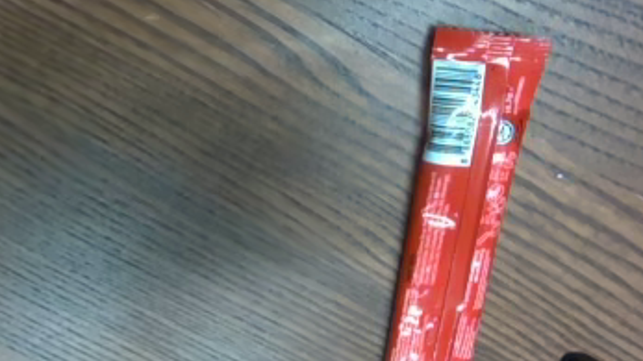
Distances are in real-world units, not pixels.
The Euclidean distance from the spot at <2, 347> to the spot at <82, 86> measures 10.9 cm.
The estimated distance from the spot at <226, 226> to the spot at <165, 323> is 4.6 cm.
Looking through the camera, the spot at <247, 273> is about 21.7 cm away.
